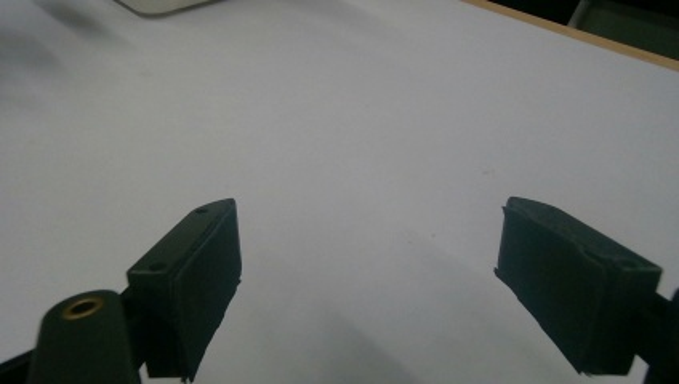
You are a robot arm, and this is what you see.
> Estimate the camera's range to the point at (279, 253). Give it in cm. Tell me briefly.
16.0 centimeters, roughly.
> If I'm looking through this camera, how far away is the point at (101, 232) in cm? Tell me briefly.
Roughly 16.0 centimeters from the viewpoint.
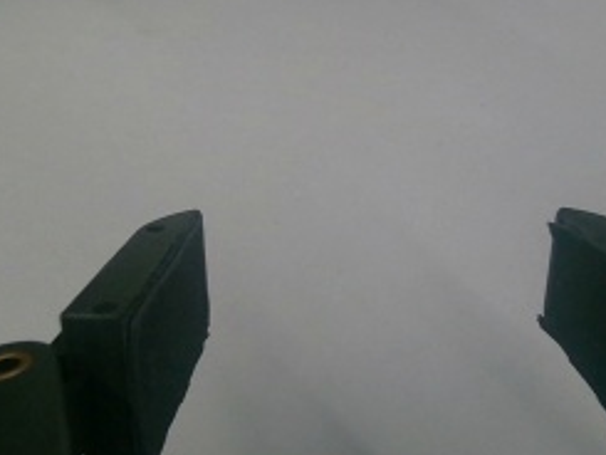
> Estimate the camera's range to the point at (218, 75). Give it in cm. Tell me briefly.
23.9 centimeters, roughly.
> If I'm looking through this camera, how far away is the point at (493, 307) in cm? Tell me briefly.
Roughly 16.9 centimeters from the viewpoint.
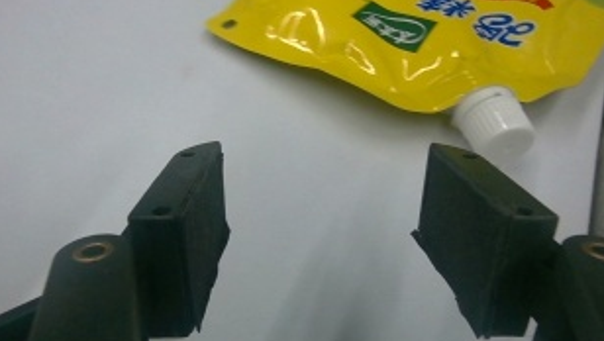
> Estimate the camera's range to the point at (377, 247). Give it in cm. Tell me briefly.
14.1 centimeters, roughly.
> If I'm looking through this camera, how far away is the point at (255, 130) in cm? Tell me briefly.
Roughly 17.1 centimeters from the viewpoint.
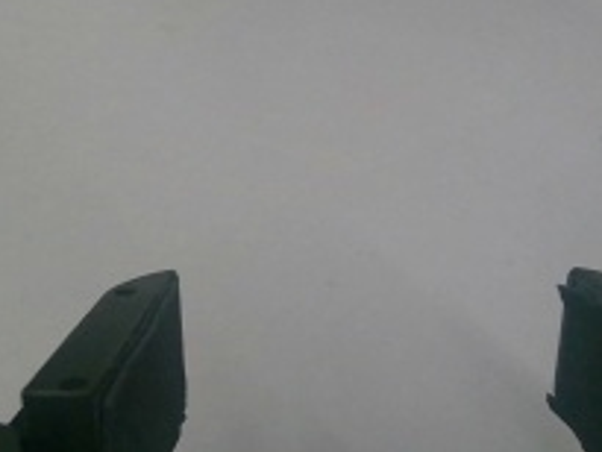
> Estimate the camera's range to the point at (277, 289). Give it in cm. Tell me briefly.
16.8 centimeters, roughly.
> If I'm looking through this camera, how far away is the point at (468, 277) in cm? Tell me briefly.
Roughly 17.3 centimeters from the viewpoint.
